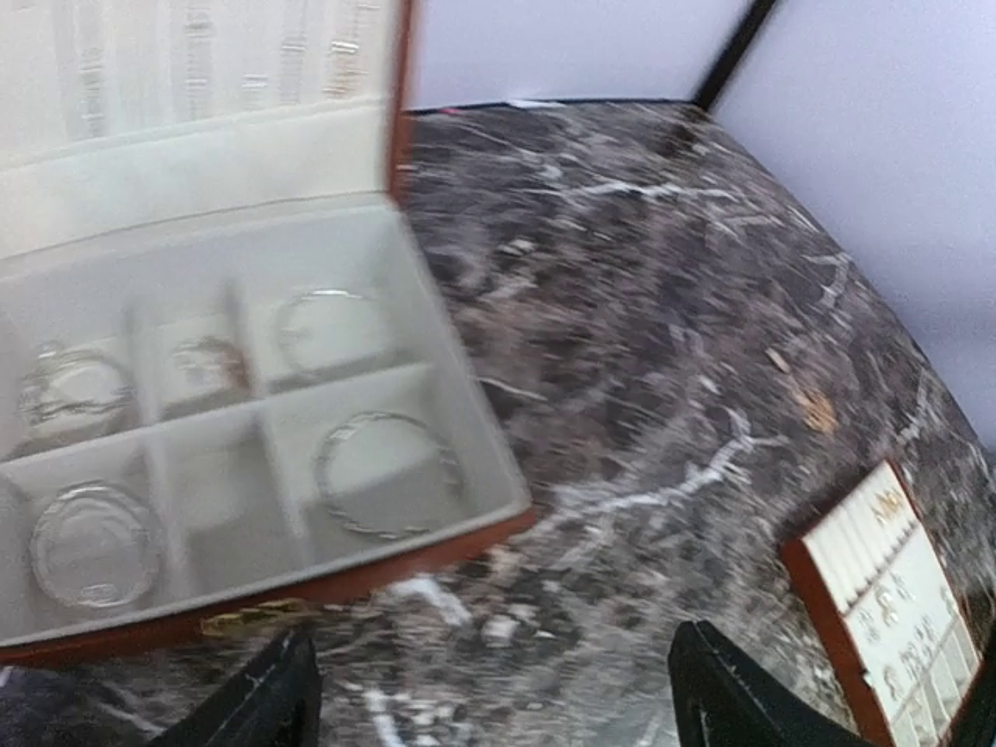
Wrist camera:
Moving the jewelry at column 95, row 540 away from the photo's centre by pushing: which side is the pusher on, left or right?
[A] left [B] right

B

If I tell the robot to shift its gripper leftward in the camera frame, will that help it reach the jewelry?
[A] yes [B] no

A

